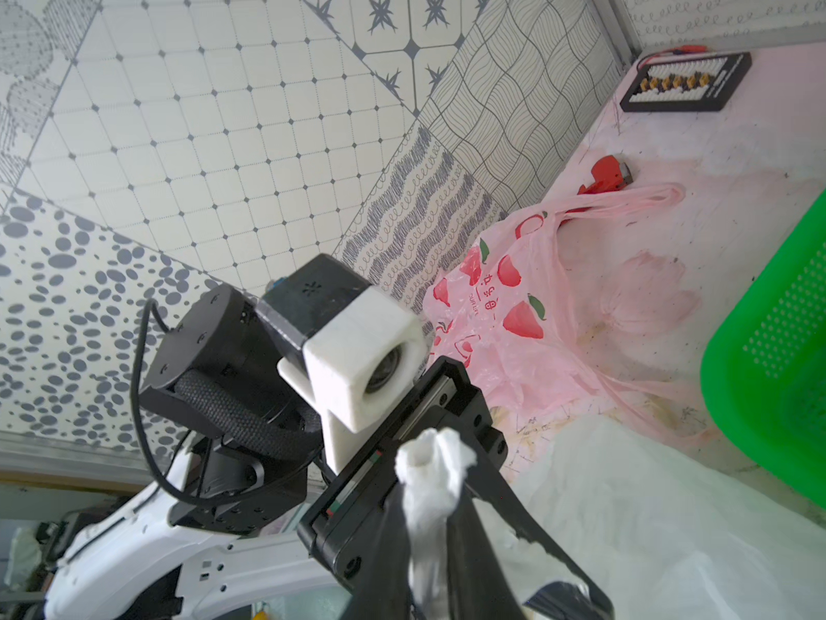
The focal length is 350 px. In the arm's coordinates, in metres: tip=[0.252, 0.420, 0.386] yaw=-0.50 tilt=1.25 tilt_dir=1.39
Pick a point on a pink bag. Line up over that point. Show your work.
Pink bag: at (497, 306)
Going straight down, the gripper lands at: (714, 565)
Offset right in the picture: about -0.110 m
Offset up in the picture: about 0.258 m
Picture right, in the arm's axes = (cos(yaw), sin(yaw)) = (cos(-0.50), sin(-0.50)) = (0.878, -0.479)
Picture up, in the arm's axes = (-sin(yaw), cos(yaw)) = (0.479, 0.878)
Move = offset right * picture right + offset up * picture up = -0.110 * (0.878, -0.479) + 0.258 * (0.479, 0.878) = (0.027, 0.279) m
Target = tip + move = (0.252, 0.420) + (0.027, 0.279) = (0.279, 0.699) m
Length of the move = sqrt(0.027^2 + 0.279^2) = 0.280 m
Lined up before the move (within 0.02 m)? 0.280 >= 0.02, so no
